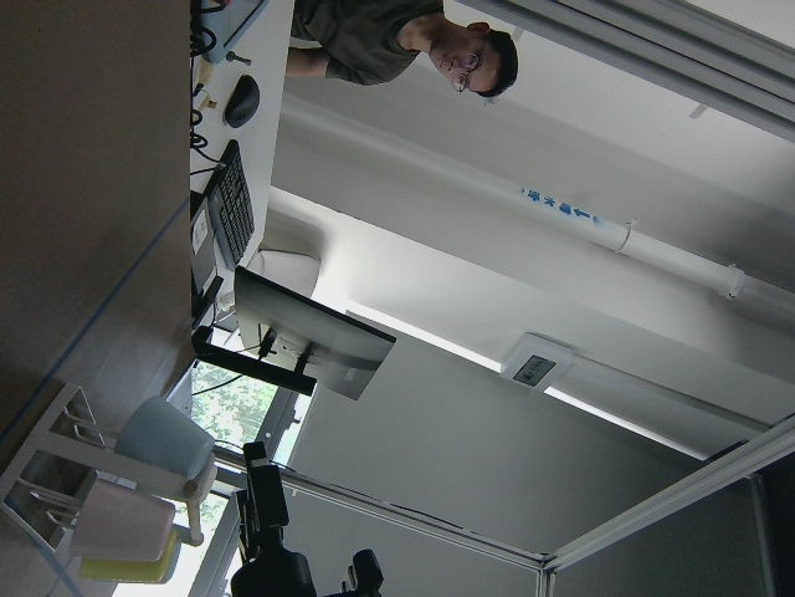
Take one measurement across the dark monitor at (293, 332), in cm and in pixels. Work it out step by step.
Real span ≈ 31.1 cm
Edges: (236, 306), (375, 369)
Apparent span = √((375 − 236)² + (369 − 306)²) = 153 px
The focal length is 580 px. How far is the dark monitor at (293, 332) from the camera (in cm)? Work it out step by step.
Distance = focal length × real span / apparent span = 580 × 31.1 / 153 = 117.9 cm
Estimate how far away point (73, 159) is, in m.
0.479
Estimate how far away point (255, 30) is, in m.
1.074
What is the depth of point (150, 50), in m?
0.536
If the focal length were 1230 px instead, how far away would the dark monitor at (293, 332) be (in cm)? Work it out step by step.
Distance = focal length × real span / apparent span = 1230 × 31.1 / 153 = 250.0 cm
